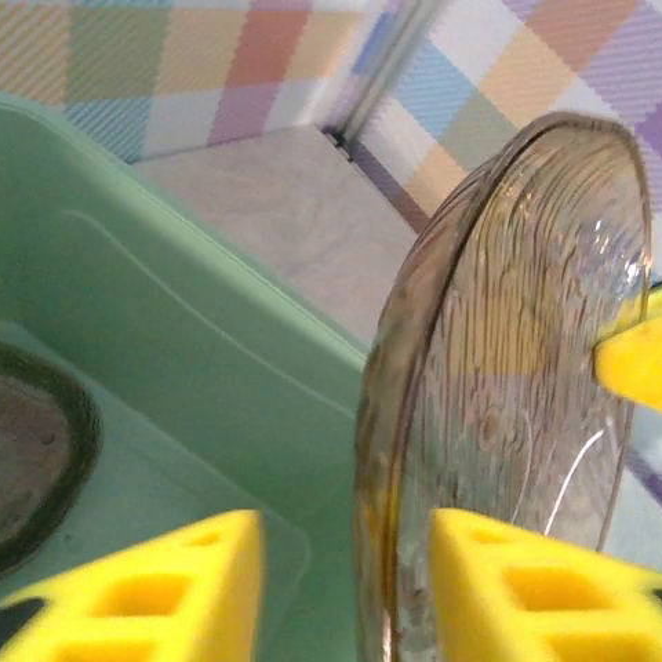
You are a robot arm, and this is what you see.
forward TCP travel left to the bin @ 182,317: 24.1 centimeters
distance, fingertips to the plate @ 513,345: 8.7 centimeters
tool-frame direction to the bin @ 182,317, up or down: down
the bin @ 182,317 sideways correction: 9.8 centimeters to the left
